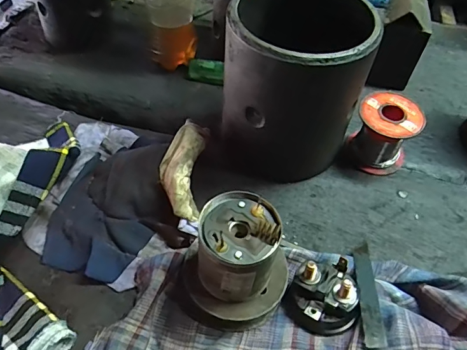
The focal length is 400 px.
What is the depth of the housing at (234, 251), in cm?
26.6
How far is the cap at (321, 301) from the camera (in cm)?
27.0
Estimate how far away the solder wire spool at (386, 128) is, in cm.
36.1
